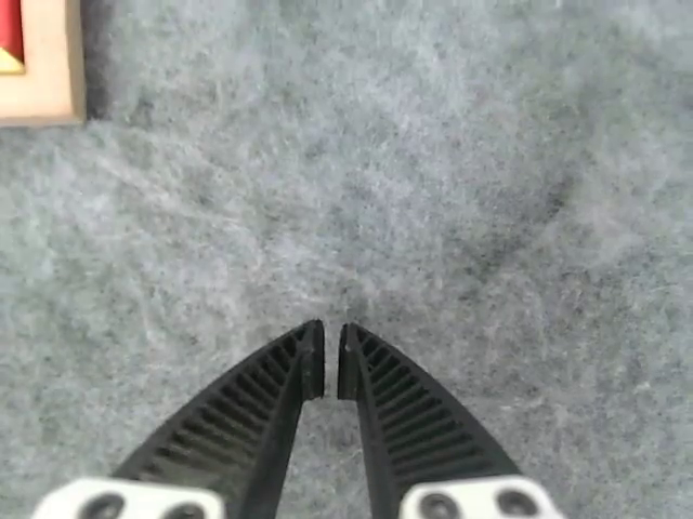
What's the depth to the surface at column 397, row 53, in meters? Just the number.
0.130
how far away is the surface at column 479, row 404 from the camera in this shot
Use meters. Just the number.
0.135
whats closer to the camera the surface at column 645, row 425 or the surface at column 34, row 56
surface at column 34, row 56
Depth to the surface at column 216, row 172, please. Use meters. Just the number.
0.126
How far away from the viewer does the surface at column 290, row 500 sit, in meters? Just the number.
0.130
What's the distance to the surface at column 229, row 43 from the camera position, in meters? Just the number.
0.126
